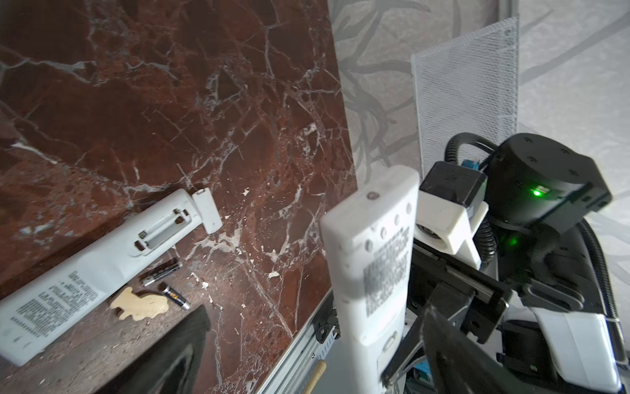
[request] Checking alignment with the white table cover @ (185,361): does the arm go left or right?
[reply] I don't see the white table cover anywhere in the frame.
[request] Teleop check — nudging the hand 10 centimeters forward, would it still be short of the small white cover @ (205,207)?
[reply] Yep
